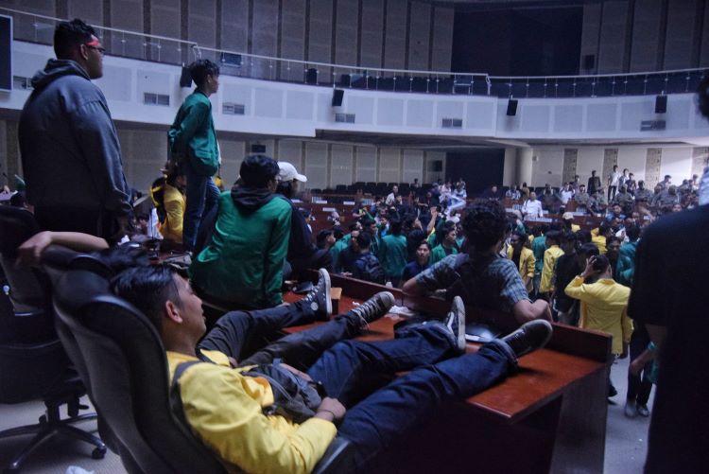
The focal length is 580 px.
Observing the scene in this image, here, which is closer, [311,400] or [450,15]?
[311,400]

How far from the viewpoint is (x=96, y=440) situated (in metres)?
2.93

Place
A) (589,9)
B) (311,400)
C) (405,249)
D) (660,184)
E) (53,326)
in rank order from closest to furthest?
(311,400), (53,326), (405,249), (660,184), (589,9)

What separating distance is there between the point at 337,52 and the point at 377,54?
1.61 m

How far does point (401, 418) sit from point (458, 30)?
23.1m

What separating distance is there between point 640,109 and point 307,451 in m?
19.1

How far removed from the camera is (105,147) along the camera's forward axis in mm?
2359

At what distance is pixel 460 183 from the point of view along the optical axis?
2109 cm

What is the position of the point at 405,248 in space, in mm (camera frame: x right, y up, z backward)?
(605, -136, -6988)

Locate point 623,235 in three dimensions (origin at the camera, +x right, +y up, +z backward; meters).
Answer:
(3.97, 0.03, -8.62)

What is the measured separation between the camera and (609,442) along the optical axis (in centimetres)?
374

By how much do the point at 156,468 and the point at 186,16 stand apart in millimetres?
19739

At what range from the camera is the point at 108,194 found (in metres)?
2.41

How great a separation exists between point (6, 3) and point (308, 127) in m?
8.71

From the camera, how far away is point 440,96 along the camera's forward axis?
61.2 ft

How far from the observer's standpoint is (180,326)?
5.68 feet

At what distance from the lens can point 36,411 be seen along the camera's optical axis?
3494 mm

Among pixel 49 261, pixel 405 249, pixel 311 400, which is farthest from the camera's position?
pixel 405 249

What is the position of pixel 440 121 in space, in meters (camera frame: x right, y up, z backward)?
(2.75, 3.70, -18.73)

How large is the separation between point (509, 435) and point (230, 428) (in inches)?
57.0

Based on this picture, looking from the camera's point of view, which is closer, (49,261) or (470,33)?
(49,261)

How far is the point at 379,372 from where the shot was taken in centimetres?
247

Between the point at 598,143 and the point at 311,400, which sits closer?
the point at 311,400
